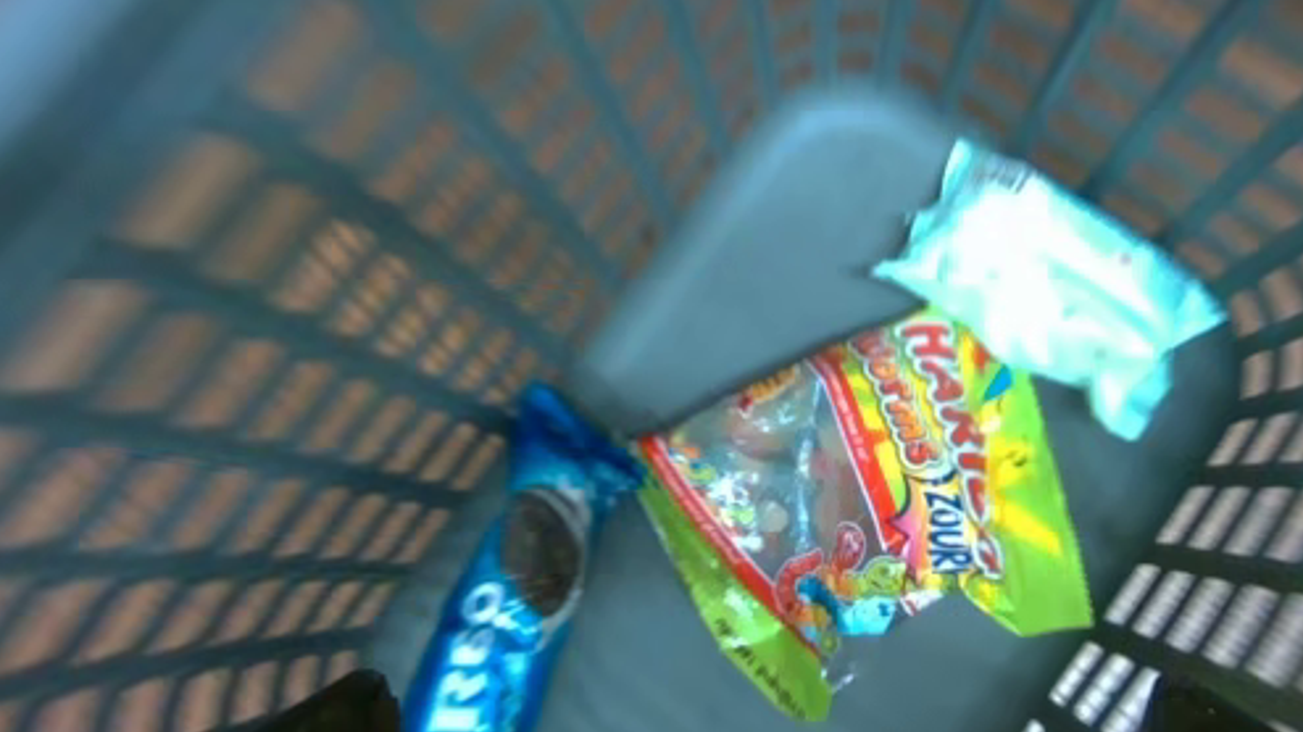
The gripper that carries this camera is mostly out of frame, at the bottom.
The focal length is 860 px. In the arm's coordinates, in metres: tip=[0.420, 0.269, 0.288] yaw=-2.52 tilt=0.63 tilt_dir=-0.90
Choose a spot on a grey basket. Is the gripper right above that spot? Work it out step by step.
Grey basket: pixel (346, 183)
Where the gripper would land: (773, 610)
Gap right in the image ≈ -0.102 m
Gap up in the image ≈ 0.106 m
Image right, in the arm's axes = (cos(yaw), sin(yaw)) = (cos(-2.52), sin(-2.52)) = (-0.813, -0.582)
Image up, in the arm's axes = (-sin(yaw), cos(yaw)) = (0.582, -0.813)
Move = gap right · image right + gap up · image up = -0.102 · (-0.813, -0.582) + 0.106 · (0.582, -0.813) = (0.145, -0.027) m
New position = tip + move = (0.420, 0.269) + (0.145, -0.027) = (0.565, 0.242) m
Length of the move = √(0.145² + (-0.027)²) = 0.147 m
Lined up (within 0.02 m)? 0.147 ≥ 0.02, so no
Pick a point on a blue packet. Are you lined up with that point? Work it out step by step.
Blue packet: pixel (475, 693)
Where the gripper would land: (773, 610)
Gap right in the image ≈ -0.104 m
Gap up in the image ≈ -0.029 m
Image right, in the arm's axes = (cos(yaw), sin(yaw)) = (cos(-2.52), sin(-2.52)) = (-0.813, -0.582)
Image up, in the arm's axes = (-sin(yaw), cos(yaw)) = (0.582, -0.813)
Move = gap right · image right + gap up · image up = -0.104 · (-0.813, -0.582) + (-0.029) · (0.582, -0.813) = (0.068, 0.084) m
New position = tip + move = (0.420, 0.269) + (0.068, 0.084) = (0.488, 0.353) m
Length of the move = √(0.068² + 0.084²) = 0.108 m
Lined up (within 0.02 m)? 0.108 ≥ 0.02, so no
